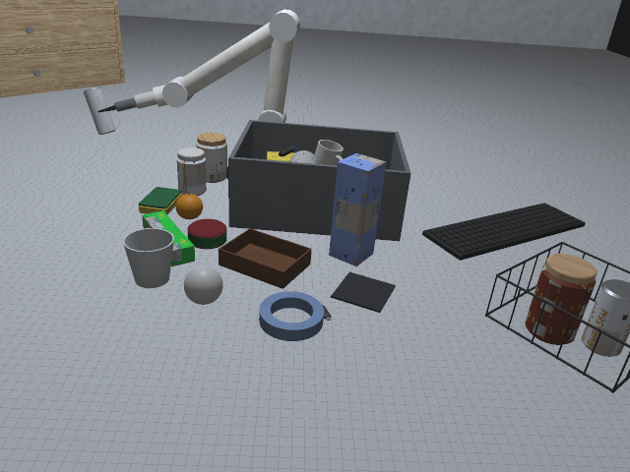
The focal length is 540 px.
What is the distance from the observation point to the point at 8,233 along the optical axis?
1.16m

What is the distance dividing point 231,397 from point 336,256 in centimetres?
45.1

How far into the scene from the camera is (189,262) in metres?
1.11

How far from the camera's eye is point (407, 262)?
3.843 feet

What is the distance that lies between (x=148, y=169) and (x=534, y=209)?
106.7 centimetres

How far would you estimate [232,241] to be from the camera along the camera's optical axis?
112.4cm

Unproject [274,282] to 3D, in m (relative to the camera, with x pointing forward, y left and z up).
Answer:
(1.050, 0.080, -0.091)

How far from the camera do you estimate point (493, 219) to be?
53.29 inches

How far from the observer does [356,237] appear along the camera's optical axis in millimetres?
1110

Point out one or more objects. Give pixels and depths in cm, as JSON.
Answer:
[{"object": "tray", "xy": [267, 255], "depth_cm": 115.0}, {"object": "tile", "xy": [363, 292], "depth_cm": 104.7}, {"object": "cup", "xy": [150, 263], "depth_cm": 98.1}, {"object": "jar", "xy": [214, 155], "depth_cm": 143.5}]

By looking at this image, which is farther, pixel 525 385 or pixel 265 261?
pixel 265 261

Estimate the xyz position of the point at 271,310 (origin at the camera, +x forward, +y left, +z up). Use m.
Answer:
(0.960, 0.078, -0.133)

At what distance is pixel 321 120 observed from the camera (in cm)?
208.3

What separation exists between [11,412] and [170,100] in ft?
3.57

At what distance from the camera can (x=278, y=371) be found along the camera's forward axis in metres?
0.84

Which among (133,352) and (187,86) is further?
(187,86)

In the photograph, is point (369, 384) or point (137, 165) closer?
point (369, 384)

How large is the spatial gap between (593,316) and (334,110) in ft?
4.94
